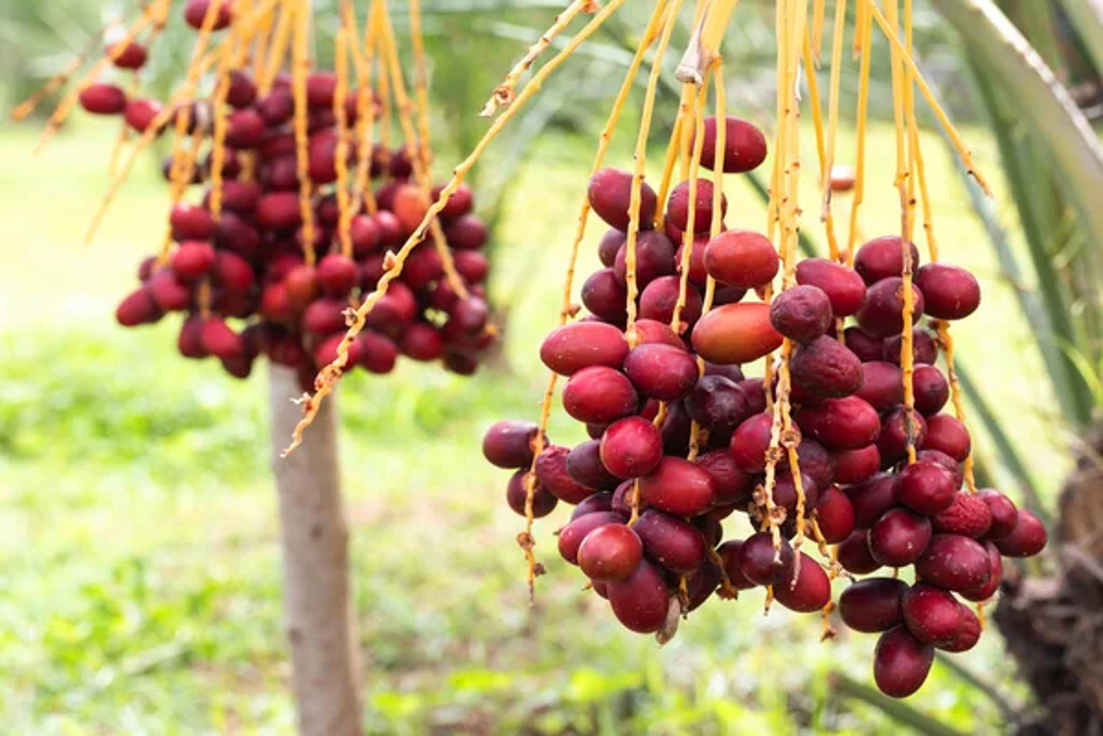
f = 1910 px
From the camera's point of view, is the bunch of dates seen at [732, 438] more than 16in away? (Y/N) Y.
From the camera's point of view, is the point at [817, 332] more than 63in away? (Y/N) N.
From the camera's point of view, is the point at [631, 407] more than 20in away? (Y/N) Y.
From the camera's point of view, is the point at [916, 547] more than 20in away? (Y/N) Y.
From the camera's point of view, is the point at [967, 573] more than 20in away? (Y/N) Y.
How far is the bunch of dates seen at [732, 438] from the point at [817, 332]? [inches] 2.1in.
